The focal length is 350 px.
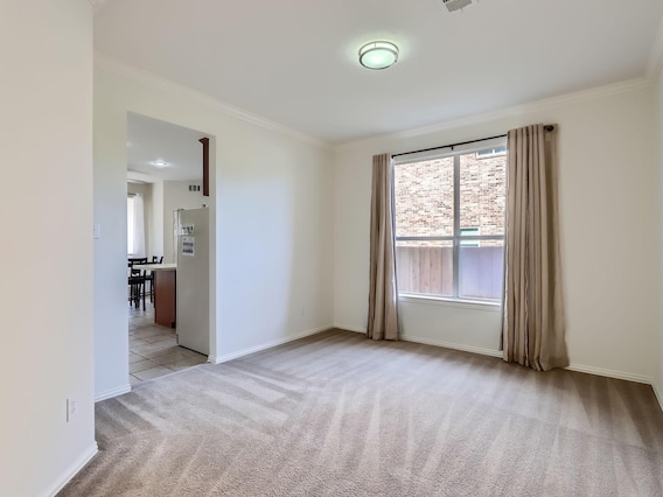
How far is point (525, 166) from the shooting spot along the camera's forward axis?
3632mm

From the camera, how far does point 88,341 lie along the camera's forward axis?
2108mm

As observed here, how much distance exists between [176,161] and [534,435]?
21.7ft

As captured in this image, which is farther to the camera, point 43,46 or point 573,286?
point 573,286

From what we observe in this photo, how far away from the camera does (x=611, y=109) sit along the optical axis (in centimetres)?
329

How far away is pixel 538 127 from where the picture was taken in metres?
3.58

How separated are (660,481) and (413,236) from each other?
3.25 meters

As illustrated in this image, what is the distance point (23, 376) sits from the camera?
162 cm

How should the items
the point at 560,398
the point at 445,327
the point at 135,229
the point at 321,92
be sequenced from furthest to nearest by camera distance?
the point at 135,229
the point at 445,327
the point at 321,92
the point at 560,398

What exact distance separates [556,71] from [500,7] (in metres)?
1.20

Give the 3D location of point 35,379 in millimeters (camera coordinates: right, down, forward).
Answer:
(-1397, 621, 1685)

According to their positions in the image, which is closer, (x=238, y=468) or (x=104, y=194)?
(x=238, y=468)

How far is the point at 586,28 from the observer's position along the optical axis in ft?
7.81

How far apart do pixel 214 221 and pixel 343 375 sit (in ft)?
6.91

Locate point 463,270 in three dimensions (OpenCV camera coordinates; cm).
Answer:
(165, 27, 428)

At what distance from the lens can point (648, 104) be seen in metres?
3.12

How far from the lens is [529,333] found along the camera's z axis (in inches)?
142

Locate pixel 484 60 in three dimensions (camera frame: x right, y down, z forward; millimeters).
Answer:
(1250, -1531, 2804)

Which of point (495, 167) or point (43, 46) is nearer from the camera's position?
point (43, 46)

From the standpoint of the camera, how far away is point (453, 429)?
2382mm

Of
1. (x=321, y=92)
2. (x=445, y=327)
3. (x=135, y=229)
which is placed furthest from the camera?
(x=135, y=229)

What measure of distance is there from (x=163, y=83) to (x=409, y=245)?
335cm

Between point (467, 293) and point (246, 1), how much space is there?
368 centimetres
